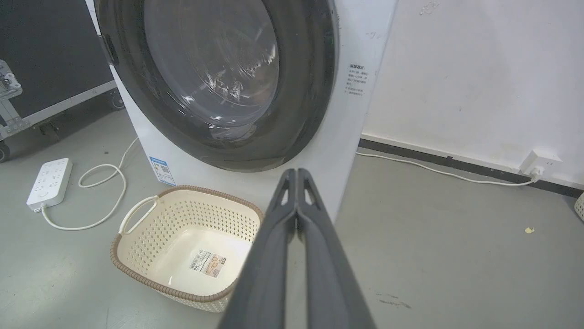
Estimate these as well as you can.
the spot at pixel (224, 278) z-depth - 55.9 centimetres
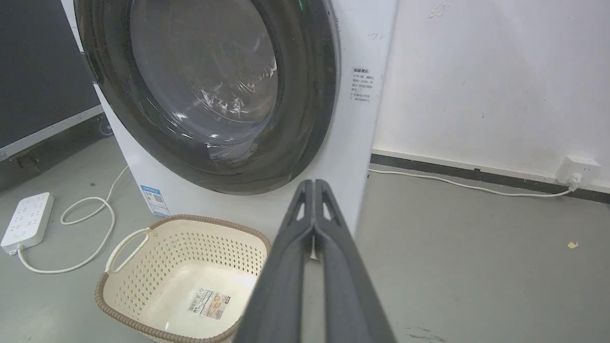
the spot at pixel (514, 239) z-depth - 71.5 centimetres
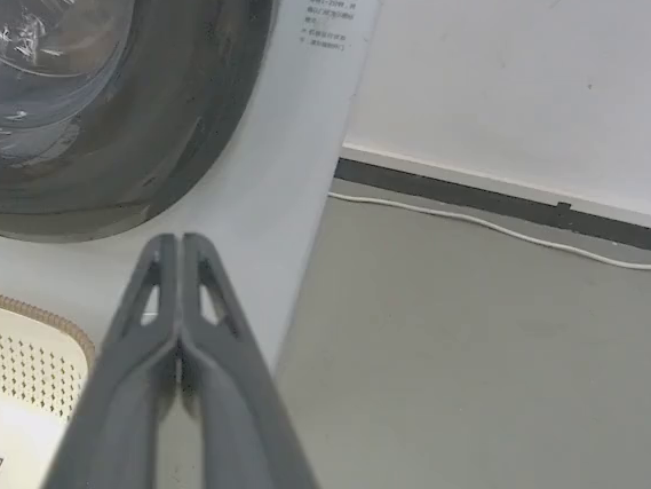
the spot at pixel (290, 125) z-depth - 41.0 centimetres
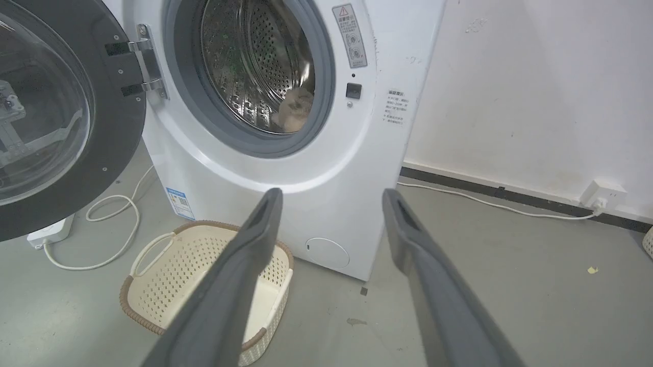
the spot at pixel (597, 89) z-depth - 66.4 centimetres
